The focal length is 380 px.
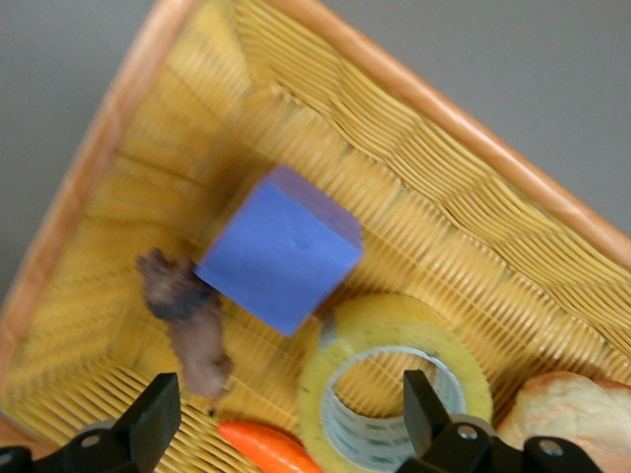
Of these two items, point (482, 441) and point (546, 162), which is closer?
point (482, 441)

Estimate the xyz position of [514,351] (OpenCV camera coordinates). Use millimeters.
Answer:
(132, 76, 254)

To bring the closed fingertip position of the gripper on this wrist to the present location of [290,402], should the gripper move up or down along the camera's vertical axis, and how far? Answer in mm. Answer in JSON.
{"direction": "down", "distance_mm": 57}

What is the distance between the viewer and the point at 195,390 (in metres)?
0.215

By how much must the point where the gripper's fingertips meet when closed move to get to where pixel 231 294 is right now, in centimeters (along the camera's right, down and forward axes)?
(-3.3, -3.1, 2.9)

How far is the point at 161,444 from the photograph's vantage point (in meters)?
0.132

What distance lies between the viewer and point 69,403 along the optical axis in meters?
0.234

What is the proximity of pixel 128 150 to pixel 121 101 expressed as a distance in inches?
0.96

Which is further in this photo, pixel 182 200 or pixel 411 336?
pixel 182 200

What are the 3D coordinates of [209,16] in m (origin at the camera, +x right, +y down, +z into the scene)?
(-0.048, -0.100, 0.170)

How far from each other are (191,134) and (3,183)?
145 millimetres

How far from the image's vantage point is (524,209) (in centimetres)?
18.6

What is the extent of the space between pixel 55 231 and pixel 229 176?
0.096m

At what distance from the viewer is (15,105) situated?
0.790 ft

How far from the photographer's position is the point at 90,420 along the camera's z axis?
23.4 centimetres

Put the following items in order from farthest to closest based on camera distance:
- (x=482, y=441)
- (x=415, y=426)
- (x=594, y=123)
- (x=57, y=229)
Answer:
(x=594, y=123)
(x=57, y=229)
(x=415, y=426)
(x=482, y=441)

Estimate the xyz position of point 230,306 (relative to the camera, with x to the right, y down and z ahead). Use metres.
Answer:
(-0.059, 0.046, 0.257)

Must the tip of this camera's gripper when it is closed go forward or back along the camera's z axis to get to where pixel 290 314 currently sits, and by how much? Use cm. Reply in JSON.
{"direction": "forward", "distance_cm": 3.0}

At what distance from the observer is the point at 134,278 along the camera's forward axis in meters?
0.246

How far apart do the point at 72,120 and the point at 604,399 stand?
1.187ft

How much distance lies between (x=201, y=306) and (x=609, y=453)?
0.239m

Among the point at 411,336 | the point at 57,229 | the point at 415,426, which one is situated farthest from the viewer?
the point at 411,336

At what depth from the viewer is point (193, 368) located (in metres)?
0.209

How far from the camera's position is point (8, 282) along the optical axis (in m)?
0.262

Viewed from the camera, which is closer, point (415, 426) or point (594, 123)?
point (415, 426)

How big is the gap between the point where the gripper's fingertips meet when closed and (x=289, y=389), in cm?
11.4

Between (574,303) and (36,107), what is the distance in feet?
1.176
